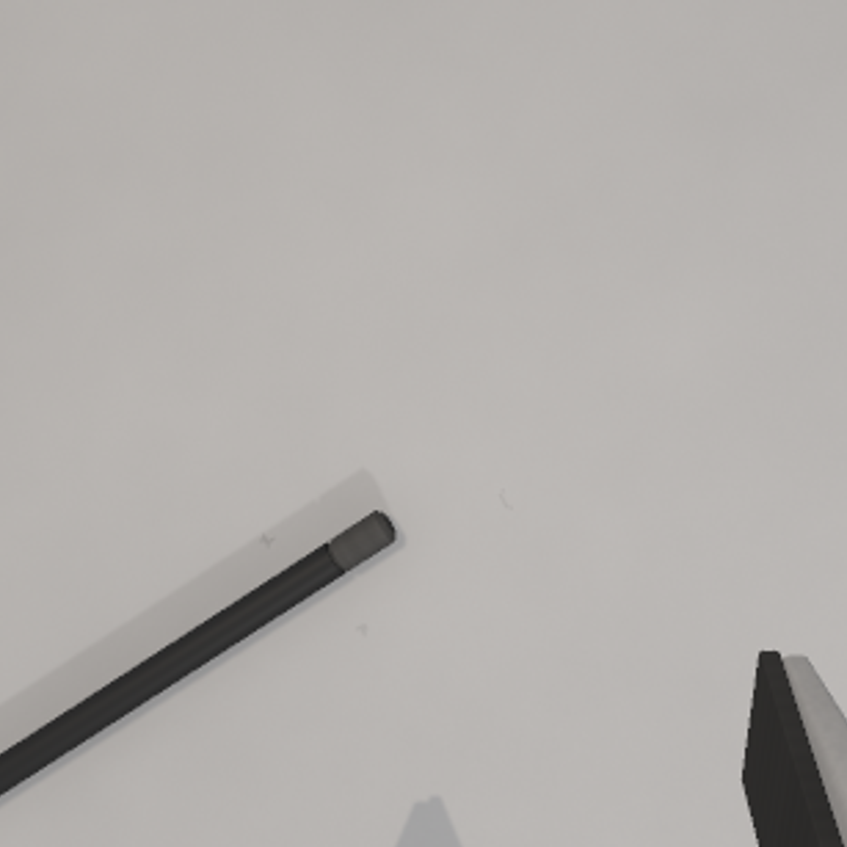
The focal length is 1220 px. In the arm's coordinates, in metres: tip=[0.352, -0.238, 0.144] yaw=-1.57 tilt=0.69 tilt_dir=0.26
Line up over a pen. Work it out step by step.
Pen: pixel (147, 680)
Where the gripper would land if lowered vertically: (487, 638)
Offset right in the picture ≈ -0.066 m
Offset up in the picture ≈ -0.008 m
Picture right, in the arm's axes = (cos(yaw), sin(yaw)) = (cos(-1.57), sin(-1.57)) = (0.001, -1.000)
Picture up, in the arm's axes = (-sin(yaw), cos(yaw)) = (1.000, 0.001)
Move = offset right × picture right + offset up × picture up = -0.066 × (0.001, -1.000) + (-0.008) × (1.000, 0.001) = (-0.008, 0.066) m
Goal = tip + move = (0.352, -0.238) + (-0.008, 0.066) = (0.344, -0.172) m
Distance to move = √((-0.008)² + 0.066²) = 0.066 m
Lined up before the move (within 0.02 m)? 0.066 ≥ 0.02, so no
